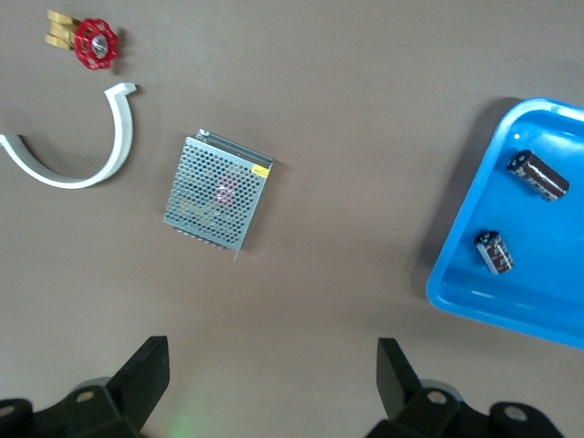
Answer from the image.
Prompt: Longest visible extent of the electrolytic capacitor at (526, 166) (centimeters)? No need to be exact.
Response: 7

